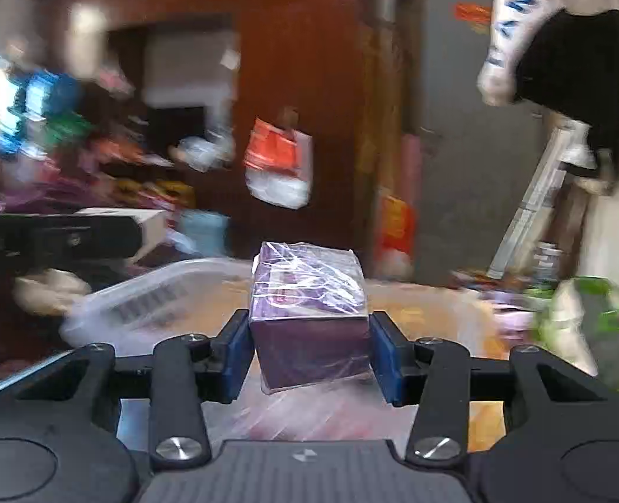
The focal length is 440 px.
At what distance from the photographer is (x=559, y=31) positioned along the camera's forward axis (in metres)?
0.952

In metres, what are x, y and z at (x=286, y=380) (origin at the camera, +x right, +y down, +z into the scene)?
(-0.007, 0.039, 0.128)

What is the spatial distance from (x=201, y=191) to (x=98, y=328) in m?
2.583

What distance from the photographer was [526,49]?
0.966 m

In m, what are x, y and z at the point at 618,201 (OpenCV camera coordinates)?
(0.951, -0.135, 1.098)

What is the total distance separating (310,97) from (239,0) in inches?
31.60

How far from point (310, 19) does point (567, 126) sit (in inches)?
60.89

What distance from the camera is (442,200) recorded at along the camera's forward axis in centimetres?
259.6

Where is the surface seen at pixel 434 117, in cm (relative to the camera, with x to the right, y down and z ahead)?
(75.9, -80.7, 250.0)

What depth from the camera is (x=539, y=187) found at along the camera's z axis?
170.0 centimetres

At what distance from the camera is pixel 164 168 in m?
2.823

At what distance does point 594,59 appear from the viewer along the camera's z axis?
3.146 feet

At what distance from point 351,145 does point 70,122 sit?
6.748 feet

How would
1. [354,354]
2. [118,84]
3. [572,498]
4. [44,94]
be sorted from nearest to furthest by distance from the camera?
[572,498]
[354,354]
[44,94]
[118,84]

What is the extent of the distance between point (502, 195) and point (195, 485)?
8.931ft

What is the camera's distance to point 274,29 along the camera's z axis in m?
2.352

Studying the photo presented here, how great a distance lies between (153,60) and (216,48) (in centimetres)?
62.9

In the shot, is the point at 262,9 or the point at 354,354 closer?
the point at 354,354

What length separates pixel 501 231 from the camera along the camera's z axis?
8.236 feet

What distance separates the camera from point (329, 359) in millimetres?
125

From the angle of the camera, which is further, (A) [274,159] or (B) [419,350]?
(A) [274,159]

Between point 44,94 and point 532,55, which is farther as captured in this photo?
point 44,94

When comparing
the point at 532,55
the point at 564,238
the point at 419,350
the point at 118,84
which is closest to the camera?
the point at 419,350
